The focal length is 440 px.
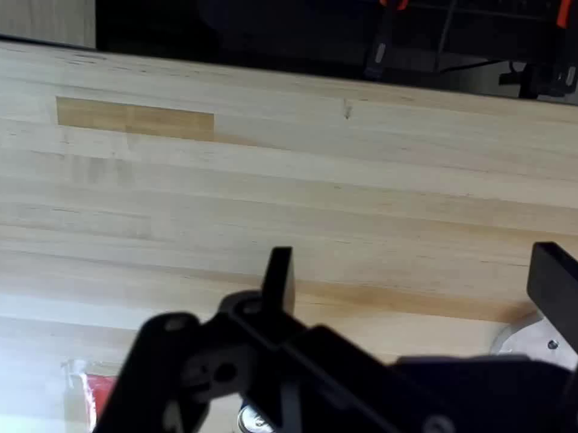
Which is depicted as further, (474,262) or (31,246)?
(31,246)

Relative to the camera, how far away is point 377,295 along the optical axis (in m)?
0.58

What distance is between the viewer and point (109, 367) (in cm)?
65.7

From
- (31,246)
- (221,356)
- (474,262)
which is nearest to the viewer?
(221,356)

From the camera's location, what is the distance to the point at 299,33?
51.3 cm

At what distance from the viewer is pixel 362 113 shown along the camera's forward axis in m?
0.52

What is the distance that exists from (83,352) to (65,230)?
0.598 feet

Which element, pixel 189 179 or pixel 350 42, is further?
pixel 189 179

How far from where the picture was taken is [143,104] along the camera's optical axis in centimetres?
54.2

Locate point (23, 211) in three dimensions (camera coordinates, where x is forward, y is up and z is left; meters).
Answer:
(0.597, 0.006, 0.337)

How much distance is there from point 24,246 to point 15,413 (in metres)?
0.27

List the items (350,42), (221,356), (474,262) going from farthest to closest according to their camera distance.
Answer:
(474,262) > (350,42) > (221,356)

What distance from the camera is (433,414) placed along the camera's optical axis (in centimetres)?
7.1

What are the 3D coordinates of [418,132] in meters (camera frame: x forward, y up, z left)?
(0.517, 0.101, -0.155)

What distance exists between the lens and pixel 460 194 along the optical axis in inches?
21.00

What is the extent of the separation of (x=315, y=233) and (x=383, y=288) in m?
0.12

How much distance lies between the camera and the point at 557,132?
0.50 metres

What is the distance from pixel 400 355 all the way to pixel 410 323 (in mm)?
54

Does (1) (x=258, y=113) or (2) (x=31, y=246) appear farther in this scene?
(2) (x=31, y=246)

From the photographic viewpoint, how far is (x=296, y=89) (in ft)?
1.70

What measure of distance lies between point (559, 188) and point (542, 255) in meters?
0.45

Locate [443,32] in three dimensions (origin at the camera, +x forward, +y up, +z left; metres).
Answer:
(0.479, 0.206, -0.172)

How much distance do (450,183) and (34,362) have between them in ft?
2.06
